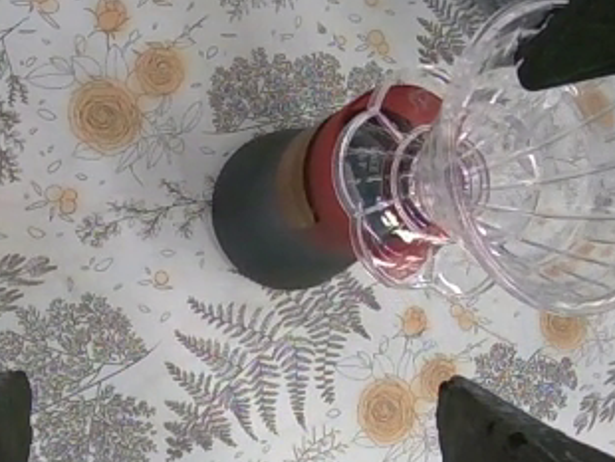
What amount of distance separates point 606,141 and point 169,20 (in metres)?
0.247

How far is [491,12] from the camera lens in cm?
53.2

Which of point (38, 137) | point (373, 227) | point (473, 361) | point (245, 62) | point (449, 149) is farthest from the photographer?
point (473, 361)

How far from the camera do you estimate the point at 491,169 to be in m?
0.306

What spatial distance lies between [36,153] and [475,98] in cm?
23.1

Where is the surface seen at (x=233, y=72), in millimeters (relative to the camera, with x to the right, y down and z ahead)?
(-43, -91, 451)

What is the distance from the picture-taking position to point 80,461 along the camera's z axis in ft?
1.270

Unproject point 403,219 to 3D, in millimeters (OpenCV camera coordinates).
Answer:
(38, -4, 320)

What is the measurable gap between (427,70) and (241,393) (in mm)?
237

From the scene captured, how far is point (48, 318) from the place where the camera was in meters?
0.390

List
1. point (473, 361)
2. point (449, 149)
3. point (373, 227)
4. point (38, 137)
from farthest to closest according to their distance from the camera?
point (473, 361)
point (38, 137)
point (373, 227)
point (449, 149)

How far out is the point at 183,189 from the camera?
429 millimetres

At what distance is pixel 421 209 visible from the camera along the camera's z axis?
0.308m

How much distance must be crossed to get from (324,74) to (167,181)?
0.394 feet

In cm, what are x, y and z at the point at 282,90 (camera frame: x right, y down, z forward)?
(-1.5, -8.2, 46.3)

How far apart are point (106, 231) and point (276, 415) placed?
5.58 inches

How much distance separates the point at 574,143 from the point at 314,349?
201mm

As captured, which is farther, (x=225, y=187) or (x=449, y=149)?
(x=225, y=187)

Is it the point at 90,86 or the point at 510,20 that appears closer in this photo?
the point at 510,20

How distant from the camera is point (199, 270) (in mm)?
427

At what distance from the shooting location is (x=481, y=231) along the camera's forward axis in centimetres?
27.7

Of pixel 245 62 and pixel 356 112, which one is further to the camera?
pixel 245 62

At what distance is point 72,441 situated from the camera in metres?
0.387
